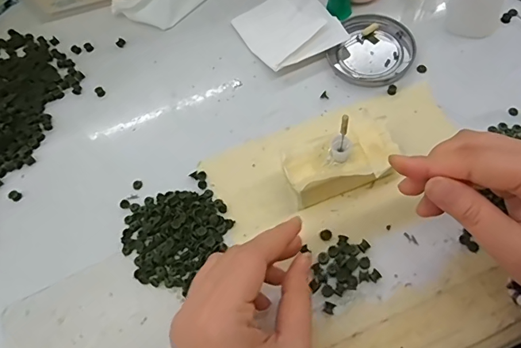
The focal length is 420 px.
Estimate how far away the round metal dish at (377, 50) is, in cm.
38.3
